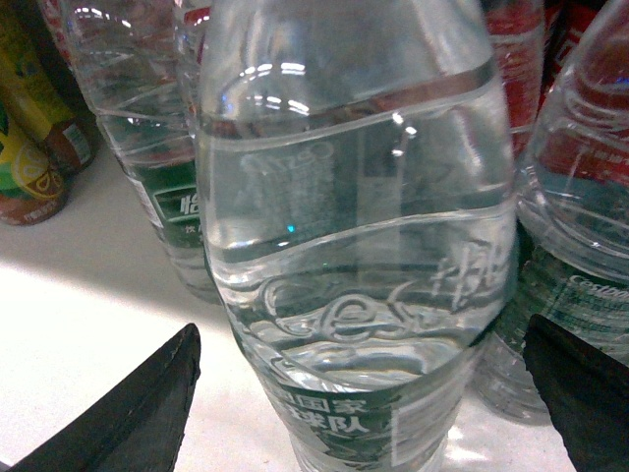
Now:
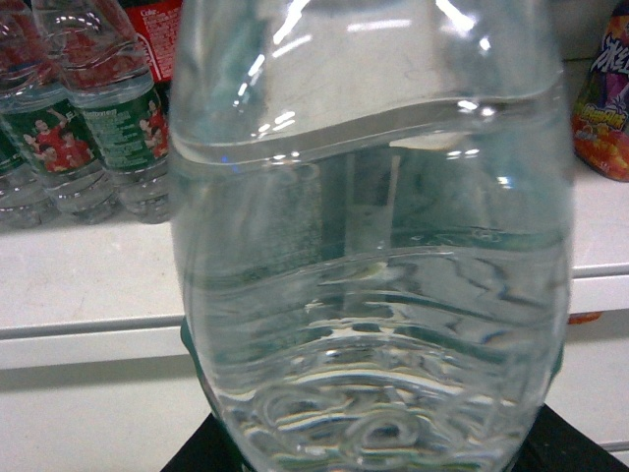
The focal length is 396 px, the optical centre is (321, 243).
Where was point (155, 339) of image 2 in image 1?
out of view
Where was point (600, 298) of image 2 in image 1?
out of view
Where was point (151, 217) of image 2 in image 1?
[521, 414]
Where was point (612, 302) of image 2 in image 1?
out of view
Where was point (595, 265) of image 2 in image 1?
out of view
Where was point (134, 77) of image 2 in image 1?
out of view
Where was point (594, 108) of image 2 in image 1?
out of view
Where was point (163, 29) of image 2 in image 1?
out of view
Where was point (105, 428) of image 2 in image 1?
out of view
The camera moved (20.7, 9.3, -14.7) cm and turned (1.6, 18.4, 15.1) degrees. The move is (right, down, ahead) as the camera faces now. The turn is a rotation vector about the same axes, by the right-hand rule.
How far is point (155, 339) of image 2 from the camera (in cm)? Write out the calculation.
In image 1: out of view, so can't triangulate
Estimated depth ~ 29.6 cm
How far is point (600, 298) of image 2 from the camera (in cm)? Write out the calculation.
In image 1: out of view, so can't triangulate
Estimated depth ~ 29.1 cm
